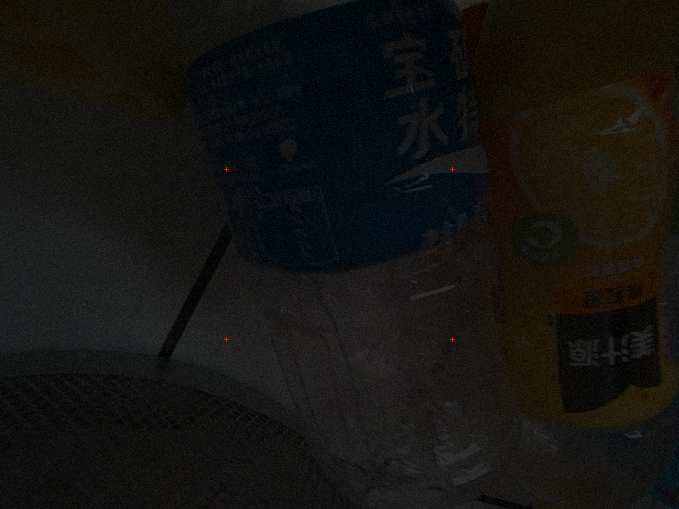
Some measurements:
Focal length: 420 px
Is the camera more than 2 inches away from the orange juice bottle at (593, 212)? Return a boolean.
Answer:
True
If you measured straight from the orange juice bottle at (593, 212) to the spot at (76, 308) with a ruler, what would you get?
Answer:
5.7 inches
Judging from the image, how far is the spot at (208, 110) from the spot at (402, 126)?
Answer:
1.4 inches
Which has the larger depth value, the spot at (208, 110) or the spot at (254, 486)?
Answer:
The spot at (254, 486)
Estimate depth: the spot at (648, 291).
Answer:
4.4 inches
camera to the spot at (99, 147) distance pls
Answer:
4.5 inches
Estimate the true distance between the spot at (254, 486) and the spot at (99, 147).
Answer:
3.8 inches
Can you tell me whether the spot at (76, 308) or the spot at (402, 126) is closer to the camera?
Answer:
The spot at (402, 126)
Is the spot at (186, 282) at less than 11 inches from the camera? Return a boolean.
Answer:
True
